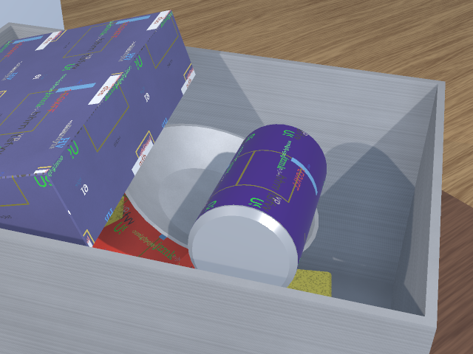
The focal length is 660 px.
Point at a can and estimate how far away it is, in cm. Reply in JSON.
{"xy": [261, 208], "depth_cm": 36.8}
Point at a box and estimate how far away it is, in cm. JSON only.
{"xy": [83, 120], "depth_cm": 39.2}
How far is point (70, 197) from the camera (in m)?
0.371
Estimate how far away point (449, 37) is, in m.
3.138
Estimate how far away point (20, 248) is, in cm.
35.6
